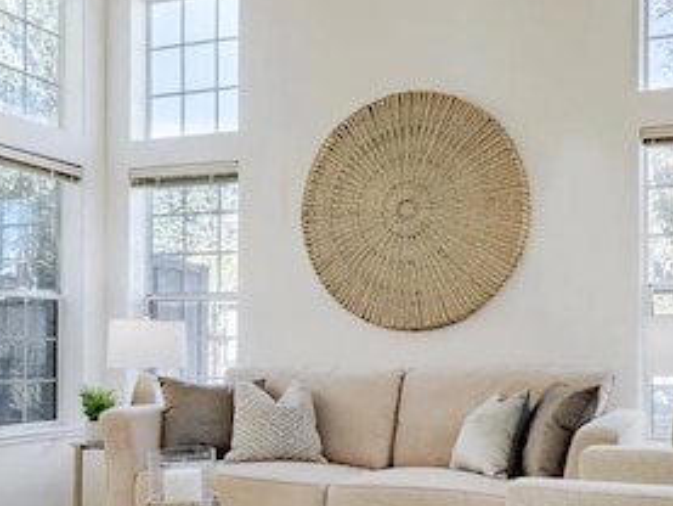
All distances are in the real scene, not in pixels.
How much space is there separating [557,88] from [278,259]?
1733 millimetres

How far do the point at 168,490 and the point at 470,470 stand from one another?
1406 mm

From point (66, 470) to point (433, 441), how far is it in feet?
7.29

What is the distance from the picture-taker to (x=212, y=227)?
5.04 m

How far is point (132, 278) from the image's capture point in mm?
5129

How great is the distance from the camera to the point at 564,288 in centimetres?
397

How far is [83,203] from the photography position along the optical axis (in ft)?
16.9

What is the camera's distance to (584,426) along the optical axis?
3.05m

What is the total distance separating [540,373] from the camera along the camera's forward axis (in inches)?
145

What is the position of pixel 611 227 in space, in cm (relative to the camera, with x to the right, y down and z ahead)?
(131, -12, 389)

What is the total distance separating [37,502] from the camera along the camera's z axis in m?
4.61

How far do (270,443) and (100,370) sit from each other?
1.67 meters

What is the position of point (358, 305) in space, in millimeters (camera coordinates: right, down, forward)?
(126, 279, 4429)

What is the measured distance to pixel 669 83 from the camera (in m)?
3.93

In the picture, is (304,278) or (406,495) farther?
(304,278)

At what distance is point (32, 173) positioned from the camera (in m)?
4.89

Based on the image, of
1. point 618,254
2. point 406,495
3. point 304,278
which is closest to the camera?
point 406,495

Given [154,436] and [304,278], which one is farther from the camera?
[304,278]

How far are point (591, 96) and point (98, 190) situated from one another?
113 inches

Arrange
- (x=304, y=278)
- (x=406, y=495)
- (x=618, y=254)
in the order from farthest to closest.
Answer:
(x=304, y=278) → (x=618, y=254) → (x=406, y=495)

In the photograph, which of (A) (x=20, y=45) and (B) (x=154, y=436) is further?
(A) (x=20, y=45)

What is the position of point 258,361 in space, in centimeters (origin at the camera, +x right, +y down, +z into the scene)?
(-41, 60, 468)

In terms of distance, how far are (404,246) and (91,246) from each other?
1897 millimetres
